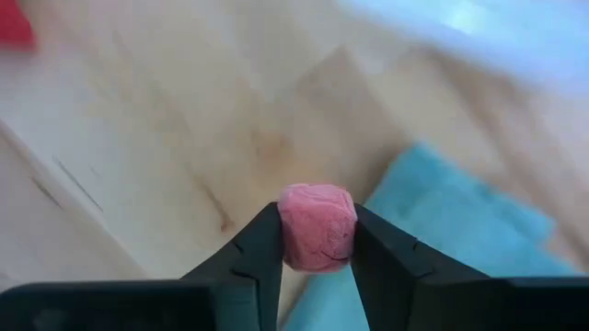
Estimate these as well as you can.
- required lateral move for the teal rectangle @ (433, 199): right
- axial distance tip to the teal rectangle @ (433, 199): 25 mm
